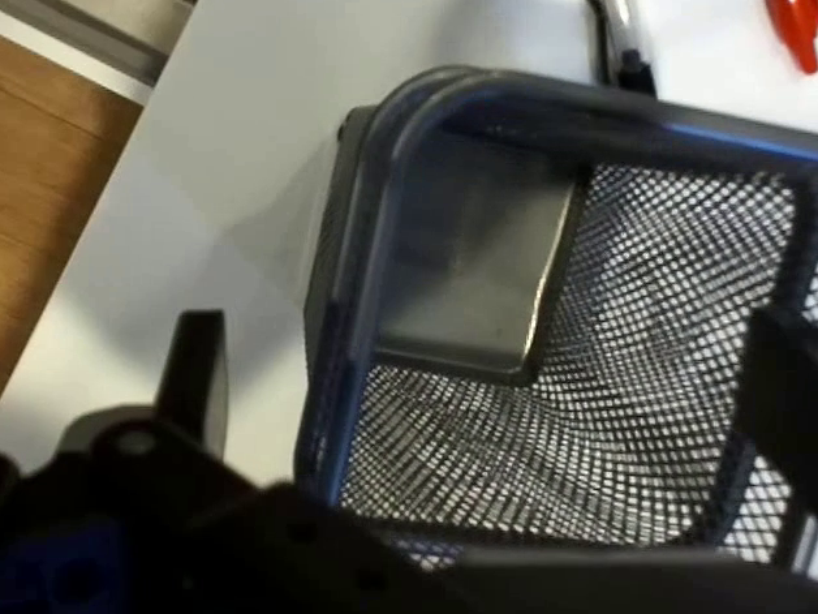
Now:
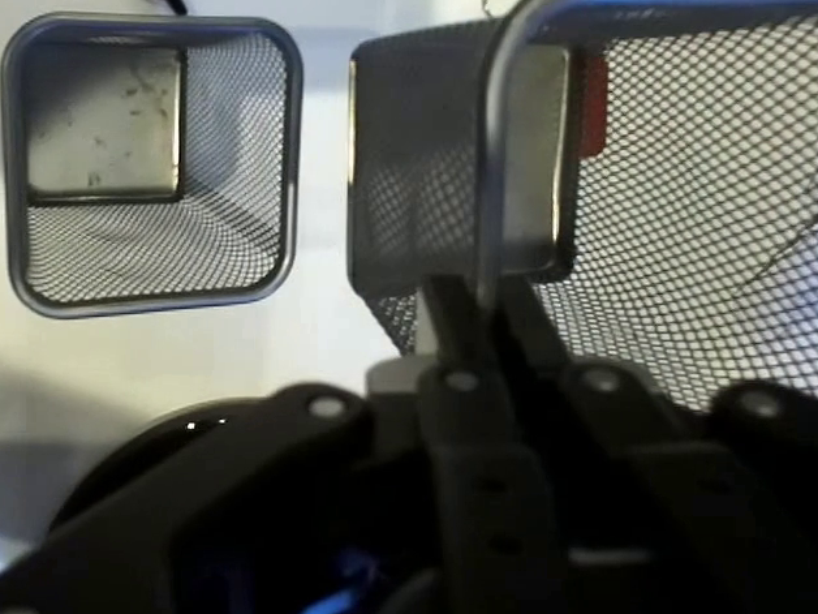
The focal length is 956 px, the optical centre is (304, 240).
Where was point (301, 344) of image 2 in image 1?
hidden
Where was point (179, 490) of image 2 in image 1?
on the gripper
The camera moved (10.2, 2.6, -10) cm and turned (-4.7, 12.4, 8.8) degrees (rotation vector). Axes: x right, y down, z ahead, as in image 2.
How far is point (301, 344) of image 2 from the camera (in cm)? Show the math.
Same point in image 1: hidden, so can't triangulate
Estimated depth ≈ 48.1 cm
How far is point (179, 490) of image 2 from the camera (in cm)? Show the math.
Same point in image 1: it moves with the camera, so can't triangulate
Estimated depth ≈ 10.5 cm
